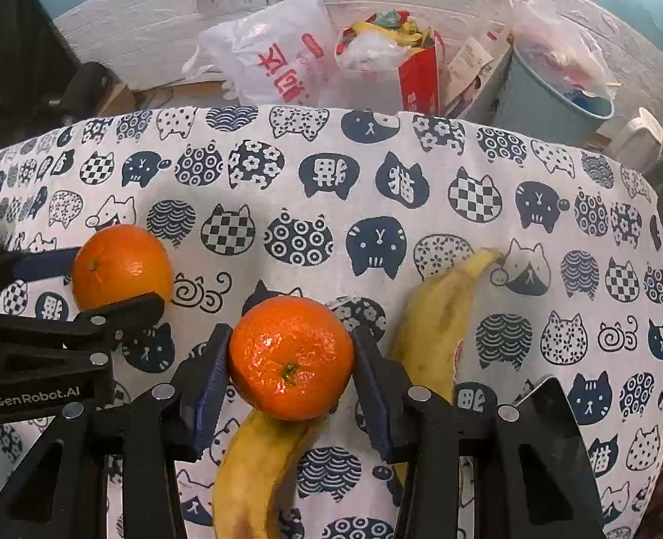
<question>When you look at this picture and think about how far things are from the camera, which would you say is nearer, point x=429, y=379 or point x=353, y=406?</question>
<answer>Point x=429, y=379.</answer>
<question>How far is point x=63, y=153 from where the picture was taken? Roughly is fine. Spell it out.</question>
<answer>Twenty-one centimetres.</answer>
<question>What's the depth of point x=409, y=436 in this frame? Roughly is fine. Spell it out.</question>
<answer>Seven centimetres.</answer>
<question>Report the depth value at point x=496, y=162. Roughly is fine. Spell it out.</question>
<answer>Eighteen centimetres.</answer>
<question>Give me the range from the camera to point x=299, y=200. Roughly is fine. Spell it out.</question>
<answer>Nineteen centimetres.</answer>
